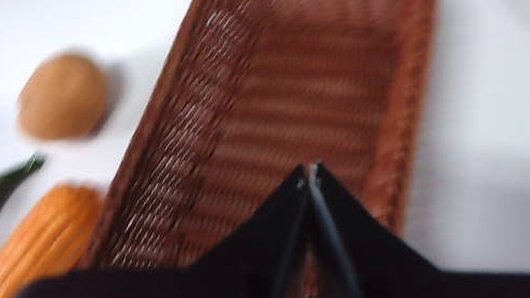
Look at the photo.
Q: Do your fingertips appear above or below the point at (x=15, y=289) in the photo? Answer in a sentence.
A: The fingertips appear above the point at (x=15, y=289) in the photo.
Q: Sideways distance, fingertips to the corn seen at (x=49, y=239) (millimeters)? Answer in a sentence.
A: Measured sideways from the fingers, the position of the corn seen at (x=49, y=239) is 184mm left.
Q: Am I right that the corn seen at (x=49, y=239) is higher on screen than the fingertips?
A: No.
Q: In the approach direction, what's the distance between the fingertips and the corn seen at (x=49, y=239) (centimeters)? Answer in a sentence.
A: The forward offset of the corn seen at (x=49, y=239) from the gripper's fingertips along the tool axis is 17cm.
